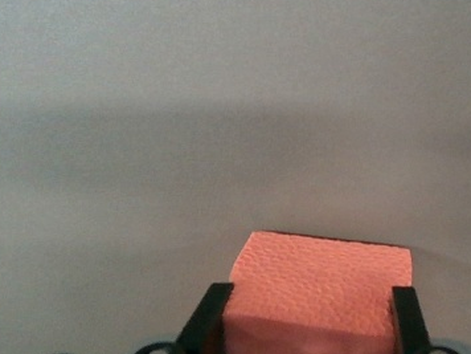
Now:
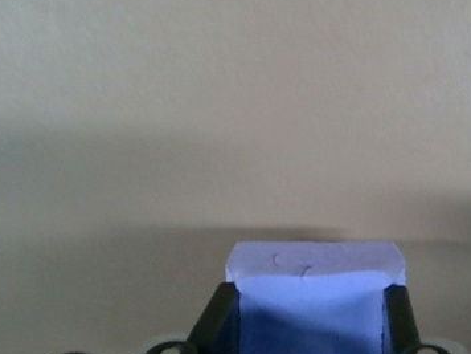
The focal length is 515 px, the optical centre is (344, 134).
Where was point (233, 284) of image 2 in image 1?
on the gripper
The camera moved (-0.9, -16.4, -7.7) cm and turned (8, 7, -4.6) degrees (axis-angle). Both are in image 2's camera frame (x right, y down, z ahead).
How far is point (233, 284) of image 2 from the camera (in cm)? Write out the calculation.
In image 1: it moves with the camera, so can't triangulate
Depth ≈ 15.5 cm
